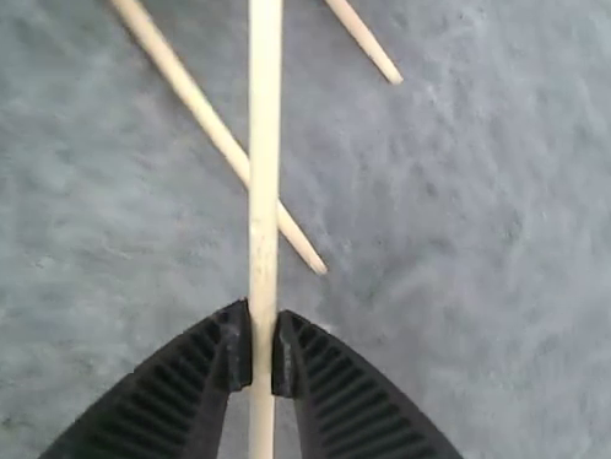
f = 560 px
Prompt: Who's farther from the camera here, the spot at pixel (558, 412) or the spot at pixel (239, 444)? Answer in JSON.
Response: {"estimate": "spot at pixel (558, 412)"}

Prompt: Hey, which is nearer the camera, the spot at pixel (315, 152) or the spot at pixel (583, 118)? Answer in JSON.
Response: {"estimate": "spot at pixel (315, 152)"}

Prompt: Tell which is farther away: the spot at pixel (572, 88) or the spot at pixel (346, 334). Answer in JSON.
Response: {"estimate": "spot at pixel (572, 88)"}

Prompt: how far between the spot at pixel (315, 152) and the spot at pixel (572, 88)
(in mm) Answer in JSON.
Response: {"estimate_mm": 132}

Prompt: how far away is the spot at pixel (346, 334) from the spot at pixel (172, 144)
(in mm) Answer in JSON.
Response: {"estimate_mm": 89}

Prompt: From where this photo was taken, how far away is the spot at pixel (172, 144), in mm? Answer in JSON.
Response: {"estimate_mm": 173}

Prompt: Measure the straight-line distance from the spot at pixel (558, 412) to the spot at pixel (583, 118). (in mm) Answer in JSON.
Response: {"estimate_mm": 130}

